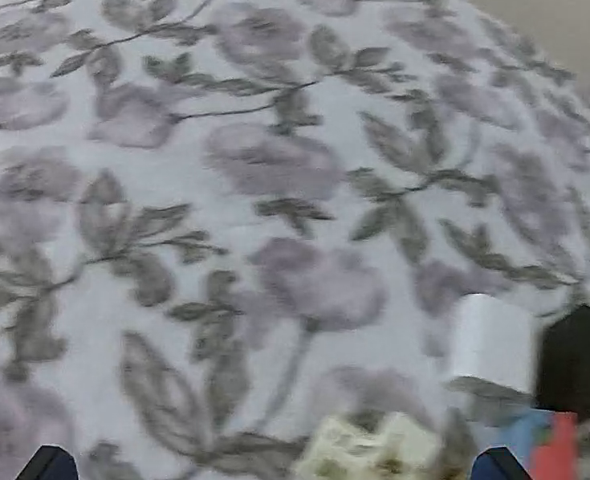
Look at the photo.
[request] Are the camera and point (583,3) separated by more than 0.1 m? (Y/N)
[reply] Y
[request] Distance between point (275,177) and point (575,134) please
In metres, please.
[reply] 0.245
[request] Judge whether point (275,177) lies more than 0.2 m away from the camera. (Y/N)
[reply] Y
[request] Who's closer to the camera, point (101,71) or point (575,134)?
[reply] point (101,71)
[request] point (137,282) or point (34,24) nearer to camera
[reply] point (137,282)
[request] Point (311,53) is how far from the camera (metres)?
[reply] 0.309
